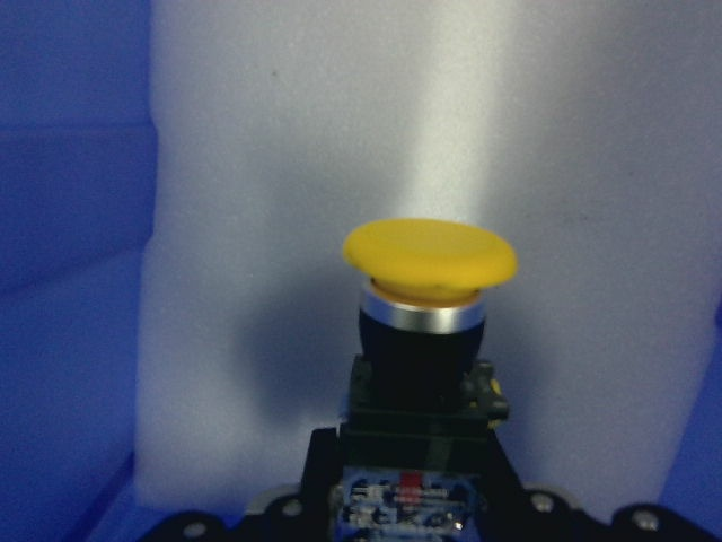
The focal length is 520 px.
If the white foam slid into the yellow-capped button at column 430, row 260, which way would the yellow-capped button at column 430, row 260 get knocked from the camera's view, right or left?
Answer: left
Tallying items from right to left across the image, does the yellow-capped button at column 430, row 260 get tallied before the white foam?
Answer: no
